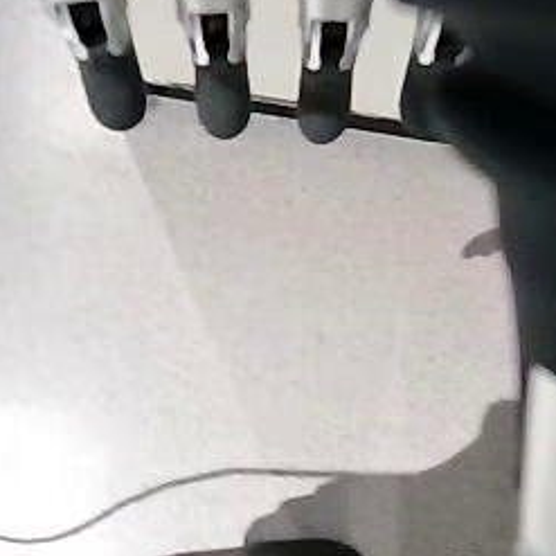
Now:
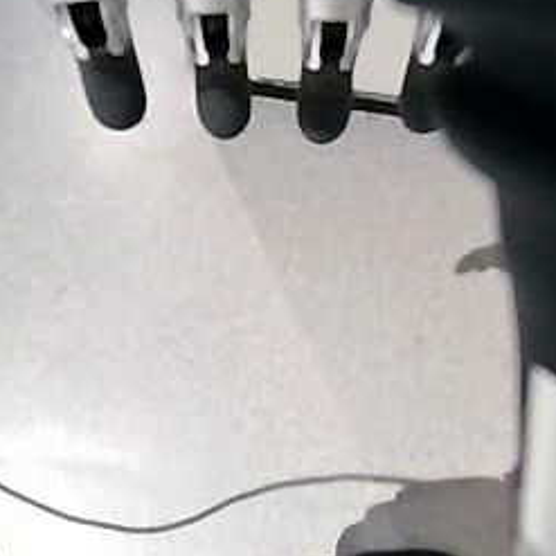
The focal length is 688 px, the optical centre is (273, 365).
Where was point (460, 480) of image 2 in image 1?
[353, 473]
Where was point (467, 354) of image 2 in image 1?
[367, 352]
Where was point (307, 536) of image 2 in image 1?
[207, 528]
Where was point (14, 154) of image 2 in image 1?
out of view
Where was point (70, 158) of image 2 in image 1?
out of view
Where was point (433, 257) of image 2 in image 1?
[337, 258]
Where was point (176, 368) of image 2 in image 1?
[84, 366]
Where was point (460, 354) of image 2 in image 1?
[360, 352]
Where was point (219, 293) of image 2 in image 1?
[129, 293]
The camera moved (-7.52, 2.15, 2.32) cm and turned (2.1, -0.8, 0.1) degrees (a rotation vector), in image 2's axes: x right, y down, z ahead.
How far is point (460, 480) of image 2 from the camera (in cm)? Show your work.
Same point in image 1: (353, 473)
Lens distortion: small
With the camera's turn undone = (353, 473) rotated by (-2.1, 0.8, -0.1) degrees = (364, 499)
Disparity in x = 364 - 460 = -96 px
Pixels from centre = 364 - 273 = 91 px
Depth = (focal length × move right - pixels from centre × move ahead) / disparity = (688 × (-7.52) - 91 × 2.32) / (-96) = (-5173.76 - 211.12) / (-96) = -5384.88 / (-96) = 56.1 cm
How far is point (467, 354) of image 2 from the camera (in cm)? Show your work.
Same point in image 1: (367, 352)
Lens distortion: small
With the camera's turn undone = (367, 352) rotated by (-2.1, 0.8, -0.1) degrees = (377, 377)
Disparity in x = 377 - 467 = -90 px
Pixels from centre = 377 - 273 = 104 px
Depth = (focal length × move right - pixels from centre × move ahead) / disparity = (688 × (-7.52) - 104 × 2.32) / (-90) = (-5173.76 - 241.28) / (-90) = -5415.04 / (-90) = 60.2 cm
